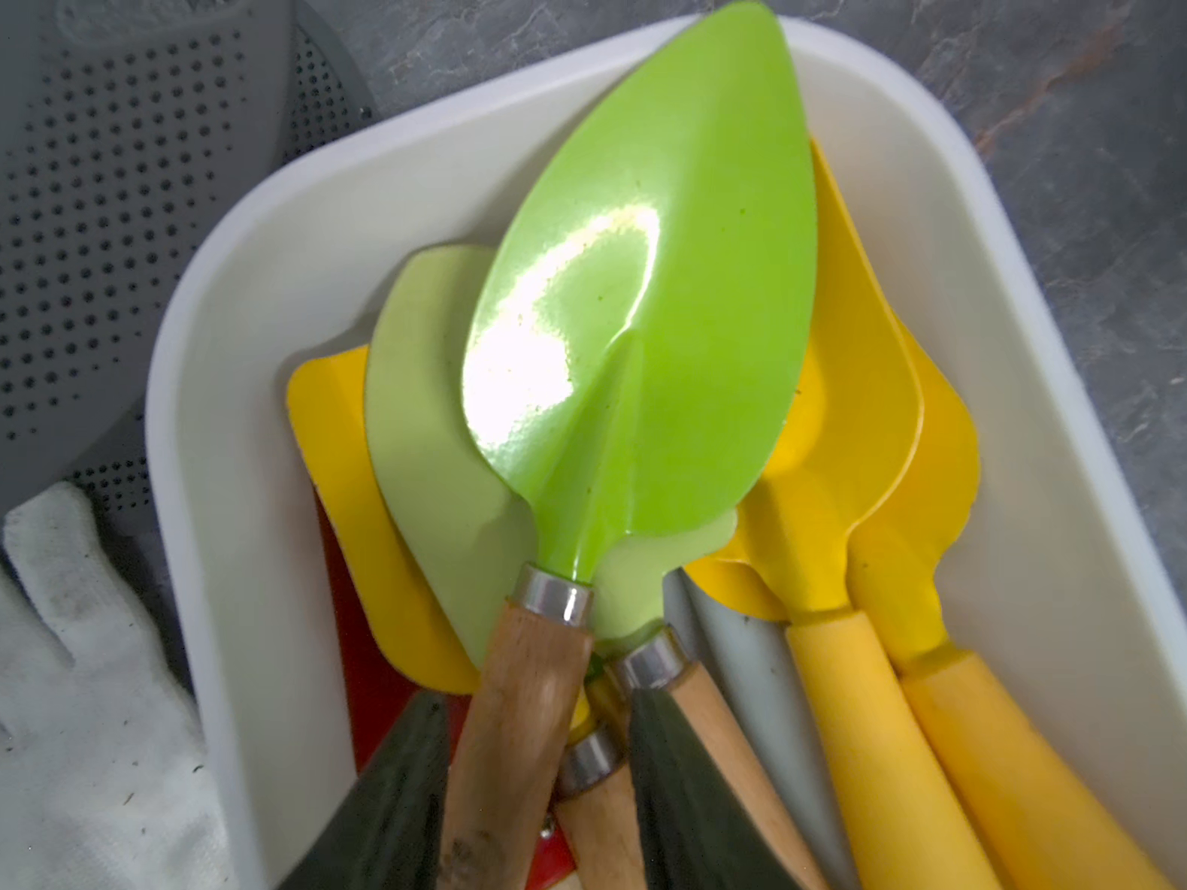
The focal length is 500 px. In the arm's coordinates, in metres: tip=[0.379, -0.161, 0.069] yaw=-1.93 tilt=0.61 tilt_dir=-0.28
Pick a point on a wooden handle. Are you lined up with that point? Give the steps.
Wooden handle: at (1067, 853)
Going straight down, the gripper lands at: (531, 714)
Gap right in the image ≈ 0.096 m
Gap up in the image ≈ -0.022 m
Image right, in the arm's axes = (cos(yaw), sin(yaw)) = (cos(-1.93), sin(-1.93)) = (-0.352, -0.936)
Image up, in the arm's axes = (-sin(yaw), cos(yaw)) = (0.936, -0.352)
Move = gap right × image right + gap up × image up = 0.096 × (-0.352, -0.936) + (-0.022) × (0.936, -0.352) = (-0.054, -0.082) m
New position = tip + move = (0.379, -0.161) + (-0.054, -0.082) = (0.325, -0.243) m
Distance to move = √((-0.054)² + (-0.082)²) = 0.098 m
Lined up (within 0.02 m)? 0.098 ≥ 0.02, so no
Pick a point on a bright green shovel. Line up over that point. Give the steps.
Bright green shovel: at (640, 321)
Going straight down, the gripper lands at: (531, 714)
Gap right in the image ≈ 0.023 m
Gap up in the image ≈ 0.075 m
Image right, in the arm's axes = (cos(yaw), sin(yaw)) = (cos(-1.93), sin(-1.93)) = (-0.352, -0.936)
Image up, in the arm's axes = (-sin(yaw), cos(yaw)) = (0.936, -0.352)
Move = gap right × image right + gap up × image up = 0.023 × (-0.352, -0.936) + 0.075 × (0.936, -0.352) = (0.062, -0.048) m
New position = tip + move = (0.379, -0.161) + (0.062, -0.048) = (0.441, -0.209) m
Distance to move = √(0.062² + (-0.048)²) = 0.078 m
Lined up already (within 0.02 m)? 0.078 ≥ 0.02, so no
